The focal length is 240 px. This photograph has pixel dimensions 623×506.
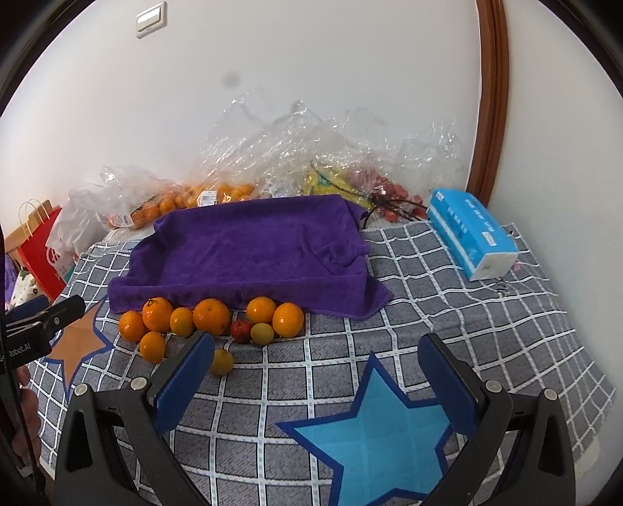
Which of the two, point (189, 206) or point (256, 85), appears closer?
point (256, 85)

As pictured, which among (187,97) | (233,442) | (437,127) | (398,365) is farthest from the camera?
(437,127)

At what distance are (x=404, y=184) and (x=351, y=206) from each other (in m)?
0.134

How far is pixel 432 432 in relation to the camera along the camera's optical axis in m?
0.153

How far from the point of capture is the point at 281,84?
0.391 m

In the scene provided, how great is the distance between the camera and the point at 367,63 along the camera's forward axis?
361 millimetres

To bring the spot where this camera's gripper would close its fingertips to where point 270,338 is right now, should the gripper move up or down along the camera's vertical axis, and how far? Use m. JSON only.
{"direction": "down", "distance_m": 0.038}

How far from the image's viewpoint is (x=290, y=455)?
0.487ft

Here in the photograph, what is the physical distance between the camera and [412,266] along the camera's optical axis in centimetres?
31.9

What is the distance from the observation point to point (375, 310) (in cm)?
26.2

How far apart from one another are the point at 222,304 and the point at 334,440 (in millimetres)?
180

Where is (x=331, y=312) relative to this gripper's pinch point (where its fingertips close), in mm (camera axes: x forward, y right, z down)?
(132, 16, 16)

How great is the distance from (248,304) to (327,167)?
0.950 feet

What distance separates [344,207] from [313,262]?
0.384 ft

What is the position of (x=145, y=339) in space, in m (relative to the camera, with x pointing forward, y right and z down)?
(0.206, -0.188, 0.083)

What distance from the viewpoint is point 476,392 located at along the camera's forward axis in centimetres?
5.8

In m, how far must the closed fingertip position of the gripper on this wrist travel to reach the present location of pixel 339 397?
0.107

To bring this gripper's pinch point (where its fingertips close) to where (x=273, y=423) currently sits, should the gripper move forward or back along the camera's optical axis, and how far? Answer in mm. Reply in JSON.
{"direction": "forward", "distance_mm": 43}

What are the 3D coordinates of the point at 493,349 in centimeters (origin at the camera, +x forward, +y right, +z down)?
(19.9, 19.6, 9.3)

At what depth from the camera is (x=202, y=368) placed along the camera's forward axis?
90mm

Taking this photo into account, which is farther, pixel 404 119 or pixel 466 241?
pixel 404 119

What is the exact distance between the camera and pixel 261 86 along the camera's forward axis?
39.0 cm

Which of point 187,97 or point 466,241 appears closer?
point 466,241

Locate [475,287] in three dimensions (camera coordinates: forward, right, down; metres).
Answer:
(0.280, 0.222, 0.032)

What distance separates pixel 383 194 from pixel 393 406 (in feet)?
1.159

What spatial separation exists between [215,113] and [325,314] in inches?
18.83

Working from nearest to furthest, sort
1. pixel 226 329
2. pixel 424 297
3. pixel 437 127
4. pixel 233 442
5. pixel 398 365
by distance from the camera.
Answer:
pixel 233 442 < pixel 398 365 < pixel 226 329 < pixel 424 297 < pixel 437 127
